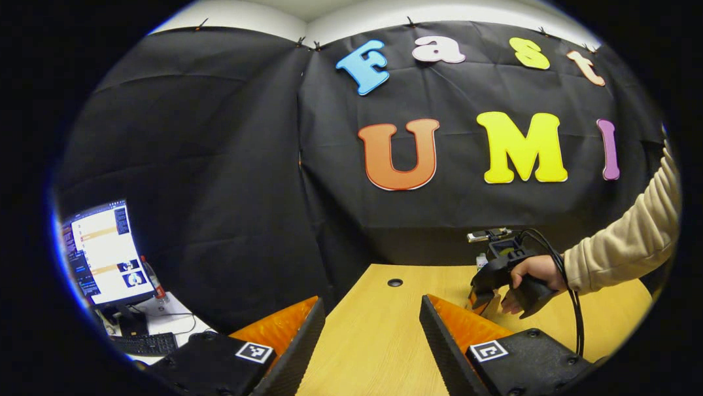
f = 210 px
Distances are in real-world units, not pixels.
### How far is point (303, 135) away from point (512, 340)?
91.5 cm.

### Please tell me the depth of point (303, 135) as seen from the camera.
83.9 cm.

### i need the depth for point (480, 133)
61.9 cm.

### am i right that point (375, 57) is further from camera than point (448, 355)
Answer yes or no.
Yes.

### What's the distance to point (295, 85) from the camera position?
81.2 cm.

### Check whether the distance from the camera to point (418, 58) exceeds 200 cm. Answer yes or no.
No.

